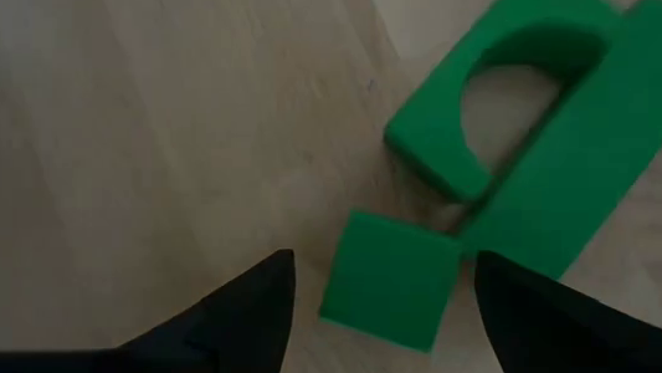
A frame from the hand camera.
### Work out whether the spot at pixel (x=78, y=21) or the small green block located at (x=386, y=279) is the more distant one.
spot at pixel (x=78, y=21)

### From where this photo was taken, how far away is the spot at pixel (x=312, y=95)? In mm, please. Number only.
136

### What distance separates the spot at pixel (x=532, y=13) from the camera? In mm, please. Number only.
100

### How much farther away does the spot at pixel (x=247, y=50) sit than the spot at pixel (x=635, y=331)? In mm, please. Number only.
80

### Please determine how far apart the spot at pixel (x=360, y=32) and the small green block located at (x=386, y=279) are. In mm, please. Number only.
82

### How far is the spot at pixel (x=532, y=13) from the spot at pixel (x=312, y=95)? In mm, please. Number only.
69

